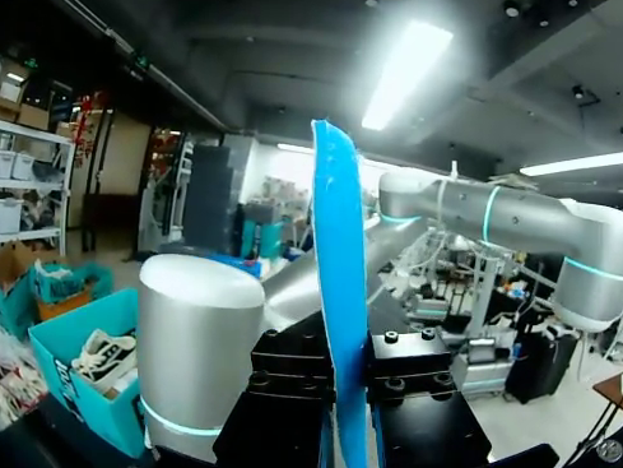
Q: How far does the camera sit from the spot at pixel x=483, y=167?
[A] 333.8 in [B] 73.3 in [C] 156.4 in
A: C
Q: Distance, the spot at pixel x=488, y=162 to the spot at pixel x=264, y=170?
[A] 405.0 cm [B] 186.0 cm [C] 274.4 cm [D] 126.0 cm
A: A
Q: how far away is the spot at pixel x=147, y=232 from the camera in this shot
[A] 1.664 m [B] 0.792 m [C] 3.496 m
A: C
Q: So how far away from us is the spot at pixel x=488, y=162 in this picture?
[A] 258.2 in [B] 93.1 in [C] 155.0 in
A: C
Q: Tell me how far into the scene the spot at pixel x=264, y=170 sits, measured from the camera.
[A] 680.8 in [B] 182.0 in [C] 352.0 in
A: B
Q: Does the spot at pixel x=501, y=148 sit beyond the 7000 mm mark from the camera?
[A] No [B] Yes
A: A
